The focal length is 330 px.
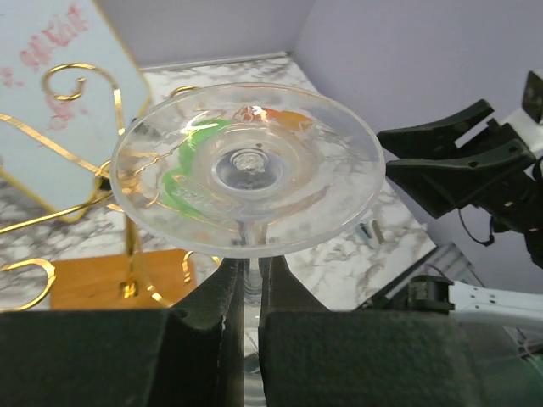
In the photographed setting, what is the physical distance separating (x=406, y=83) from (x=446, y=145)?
526 mm

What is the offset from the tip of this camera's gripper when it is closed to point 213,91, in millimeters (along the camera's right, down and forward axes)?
(-23, -74, 10)

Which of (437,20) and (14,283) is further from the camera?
(437,20)

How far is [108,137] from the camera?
60.3 cm

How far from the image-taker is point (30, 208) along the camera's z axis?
54.1cm

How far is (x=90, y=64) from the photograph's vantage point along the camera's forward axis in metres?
0.56

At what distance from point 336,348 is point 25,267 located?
608mm

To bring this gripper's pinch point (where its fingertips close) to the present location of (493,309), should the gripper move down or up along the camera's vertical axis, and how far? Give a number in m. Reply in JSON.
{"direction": "down", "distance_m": 0.151}

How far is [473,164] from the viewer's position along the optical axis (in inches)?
12.13

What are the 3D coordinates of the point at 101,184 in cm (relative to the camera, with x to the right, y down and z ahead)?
(-30.5, -4.1, 58.2)

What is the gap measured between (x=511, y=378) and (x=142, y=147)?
92.0 cm

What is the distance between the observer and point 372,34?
0.85m

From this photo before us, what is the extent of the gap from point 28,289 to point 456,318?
0.69 m

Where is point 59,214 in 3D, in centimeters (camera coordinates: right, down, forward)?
(-33.2, 1.1, 51.0)

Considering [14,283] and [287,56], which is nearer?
[14,283]

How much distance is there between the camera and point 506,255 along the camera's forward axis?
0.78m

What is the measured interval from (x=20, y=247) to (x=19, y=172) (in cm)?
13.0

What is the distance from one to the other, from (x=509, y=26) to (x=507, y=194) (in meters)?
0.48

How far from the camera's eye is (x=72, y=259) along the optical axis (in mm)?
508

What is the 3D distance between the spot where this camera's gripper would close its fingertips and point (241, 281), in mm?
47

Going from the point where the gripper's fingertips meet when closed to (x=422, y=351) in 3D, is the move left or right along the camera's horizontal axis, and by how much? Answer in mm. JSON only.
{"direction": "right", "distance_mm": 21}

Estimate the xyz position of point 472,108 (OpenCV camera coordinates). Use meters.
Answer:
(0.217, -0.108, 0.361)

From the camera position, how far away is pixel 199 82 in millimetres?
834

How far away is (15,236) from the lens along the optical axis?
513 mm

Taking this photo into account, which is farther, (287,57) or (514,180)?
(287,57)

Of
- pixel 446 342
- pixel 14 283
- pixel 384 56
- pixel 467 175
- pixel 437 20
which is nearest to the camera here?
pixel 446 342

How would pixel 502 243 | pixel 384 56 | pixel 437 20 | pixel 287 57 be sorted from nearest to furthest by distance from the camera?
pixel 437 20 → pixel 502 243 → pixel 384 56 → pixel 287 57
